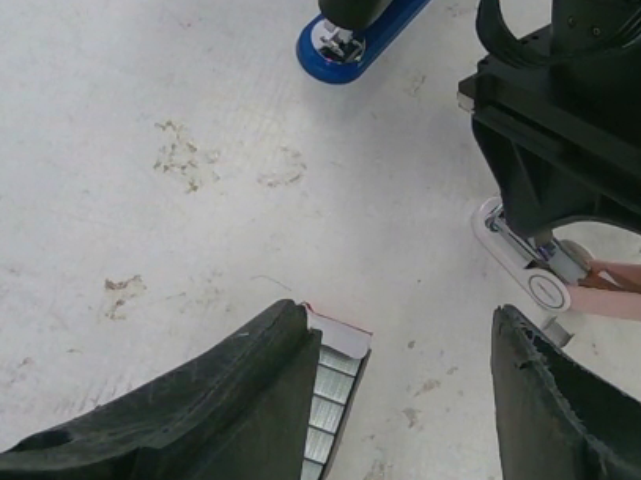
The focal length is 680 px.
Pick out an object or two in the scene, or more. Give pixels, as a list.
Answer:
- red-and-white staple box (328, 395)

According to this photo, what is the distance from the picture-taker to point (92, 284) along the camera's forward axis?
11.85 inches

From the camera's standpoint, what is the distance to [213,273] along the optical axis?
0.31 metres

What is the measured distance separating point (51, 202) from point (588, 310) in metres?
0.24

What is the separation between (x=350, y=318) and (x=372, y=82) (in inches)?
5.11

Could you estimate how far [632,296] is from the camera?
0.28 metres

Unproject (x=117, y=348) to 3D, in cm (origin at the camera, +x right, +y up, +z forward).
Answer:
(-8.1, -4.4, 29.3)

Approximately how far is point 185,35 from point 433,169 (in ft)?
0.46

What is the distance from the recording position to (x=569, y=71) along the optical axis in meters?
0.21

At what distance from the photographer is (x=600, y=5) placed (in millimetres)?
188

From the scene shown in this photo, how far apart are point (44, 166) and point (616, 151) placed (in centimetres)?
24.0

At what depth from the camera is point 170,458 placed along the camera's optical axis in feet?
0.24

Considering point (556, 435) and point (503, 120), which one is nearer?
point (556, 435)

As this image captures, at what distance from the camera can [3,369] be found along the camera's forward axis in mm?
284

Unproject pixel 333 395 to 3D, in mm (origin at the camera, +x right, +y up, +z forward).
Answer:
(6, -66, 292)

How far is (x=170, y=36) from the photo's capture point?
1.151 feet

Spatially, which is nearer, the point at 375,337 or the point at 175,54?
the point at 375,337
